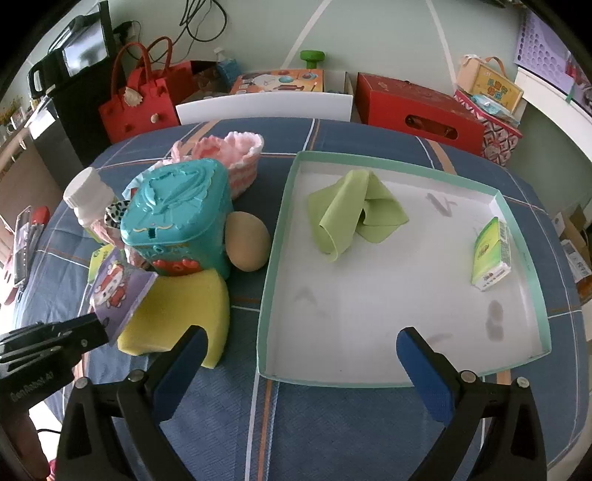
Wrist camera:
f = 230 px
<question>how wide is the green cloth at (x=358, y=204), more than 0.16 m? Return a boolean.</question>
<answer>False</answer>
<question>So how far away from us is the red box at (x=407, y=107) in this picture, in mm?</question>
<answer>Estimated at 387 mm.</answer>
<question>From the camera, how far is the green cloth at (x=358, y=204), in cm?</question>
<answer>Depth: 17.9 cm.</answer>
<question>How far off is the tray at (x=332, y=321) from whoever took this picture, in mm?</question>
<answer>Approximately 172 mm.</answer>
